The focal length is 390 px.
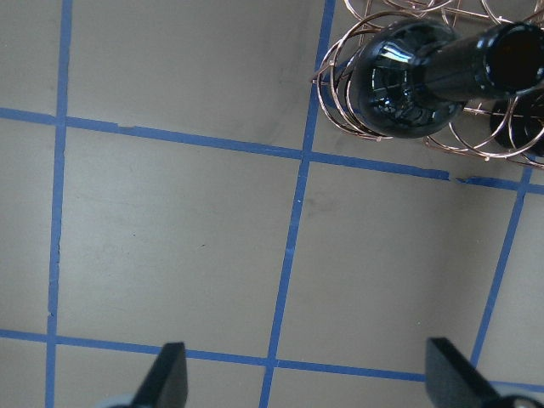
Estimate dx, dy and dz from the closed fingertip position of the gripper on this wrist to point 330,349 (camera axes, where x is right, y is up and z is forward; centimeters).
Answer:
(5.0, -11.0, 29.2)

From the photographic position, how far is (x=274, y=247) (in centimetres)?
42.3

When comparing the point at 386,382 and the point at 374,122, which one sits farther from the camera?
the point at 386,382

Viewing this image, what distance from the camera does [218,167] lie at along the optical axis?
1.321ft

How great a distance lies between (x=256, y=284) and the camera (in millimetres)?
431

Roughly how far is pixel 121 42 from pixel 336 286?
1.089 ft

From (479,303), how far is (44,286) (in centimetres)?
48.3

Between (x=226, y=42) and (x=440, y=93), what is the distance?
0.247 meters

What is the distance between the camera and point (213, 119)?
0.392 meters

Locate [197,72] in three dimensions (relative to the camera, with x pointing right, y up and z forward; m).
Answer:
(-0.077, 0.126, 0.383)

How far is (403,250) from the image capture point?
0.430 metres

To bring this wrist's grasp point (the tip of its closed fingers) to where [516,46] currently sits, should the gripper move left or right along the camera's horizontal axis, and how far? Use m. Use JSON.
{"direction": "right", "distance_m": 0.078}

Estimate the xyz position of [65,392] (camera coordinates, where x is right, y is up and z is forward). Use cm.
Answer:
(-24.4, -21.9, 44.9)

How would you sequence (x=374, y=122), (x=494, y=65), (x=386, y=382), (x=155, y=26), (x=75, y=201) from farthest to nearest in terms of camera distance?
(x=386, y=382), (x=75, y=201), (x=155, y=26), (x=374, y=122), (x=494, y=65)

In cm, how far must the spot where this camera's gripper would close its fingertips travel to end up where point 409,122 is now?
14.9

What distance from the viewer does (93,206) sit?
0.406 m

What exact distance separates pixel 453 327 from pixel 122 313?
37.4 cm

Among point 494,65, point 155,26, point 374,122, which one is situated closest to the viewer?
point 494,65

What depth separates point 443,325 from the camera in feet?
1.482

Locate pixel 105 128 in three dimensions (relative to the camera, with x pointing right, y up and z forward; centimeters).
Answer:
(-17.0, 7.2, 39.0)

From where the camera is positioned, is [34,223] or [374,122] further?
[34,223]

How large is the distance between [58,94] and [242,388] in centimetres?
37.3

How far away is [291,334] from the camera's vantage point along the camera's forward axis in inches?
17.54

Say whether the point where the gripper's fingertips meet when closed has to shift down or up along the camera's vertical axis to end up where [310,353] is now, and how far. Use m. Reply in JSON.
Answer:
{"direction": "down", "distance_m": 0.114}

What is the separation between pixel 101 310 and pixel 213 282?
0.417 feet

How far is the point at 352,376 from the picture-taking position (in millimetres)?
460
